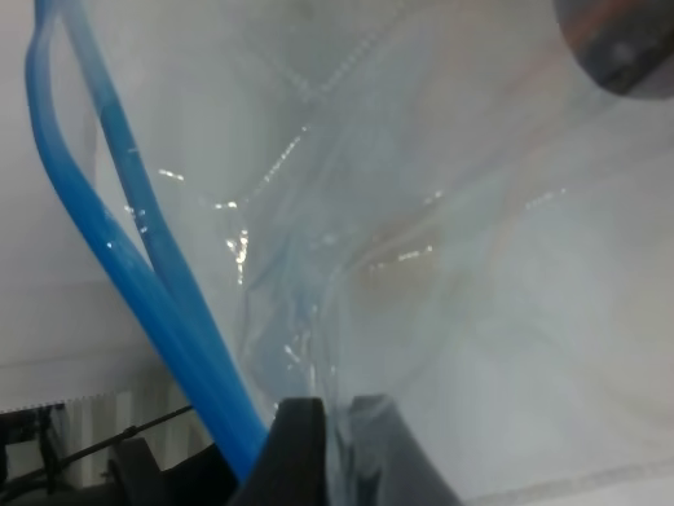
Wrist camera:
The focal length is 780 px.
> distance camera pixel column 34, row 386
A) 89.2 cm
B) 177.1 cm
B
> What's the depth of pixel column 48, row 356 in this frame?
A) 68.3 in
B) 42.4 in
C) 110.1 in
A
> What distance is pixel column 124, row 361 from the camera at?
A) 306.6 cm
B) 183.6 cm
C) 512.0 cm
B
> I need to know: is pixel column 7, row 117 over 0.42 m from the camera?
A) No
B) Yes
B
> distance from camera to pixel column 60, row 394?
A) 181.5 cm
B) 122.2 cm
A
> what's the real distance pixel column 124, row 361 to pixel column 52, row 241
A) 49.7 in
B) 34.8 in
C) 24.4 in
B
